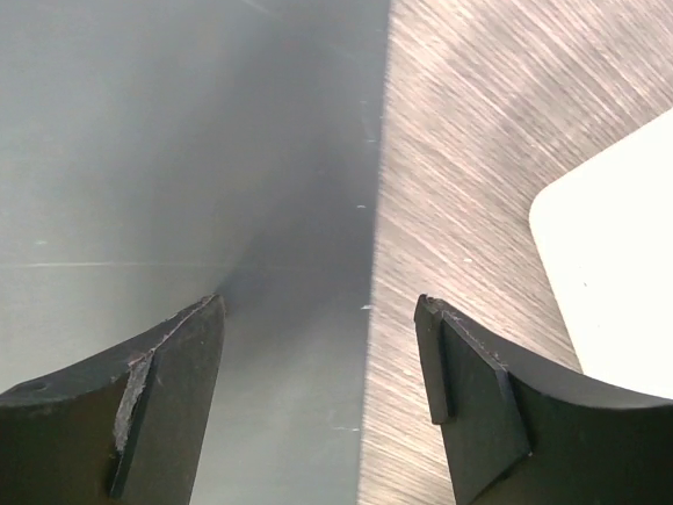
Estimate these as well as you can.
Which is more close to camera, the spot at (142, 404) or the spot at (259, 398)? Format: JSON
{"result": "spot at (142, 404)"}
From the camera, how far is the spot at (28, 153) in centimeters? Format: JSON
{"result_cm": 13.0}
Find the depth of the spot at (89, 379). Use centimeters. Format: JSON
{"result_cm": 7.9}
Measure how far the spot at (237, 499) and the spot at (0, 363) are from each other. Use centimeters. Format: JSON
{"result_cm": 9.6}
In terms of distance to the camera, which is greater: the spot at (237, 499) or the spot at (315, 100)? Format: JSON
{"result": "spot at (237, 499)"}
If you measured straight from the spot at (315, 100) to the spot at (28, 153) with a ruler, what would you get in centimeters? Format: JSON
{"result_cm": 8.8}
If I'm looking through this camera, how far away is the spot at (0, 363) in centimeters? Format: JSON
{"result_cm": 13.9}
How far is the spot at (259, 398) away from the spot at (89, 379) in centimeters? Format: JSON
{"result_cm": 9.3}
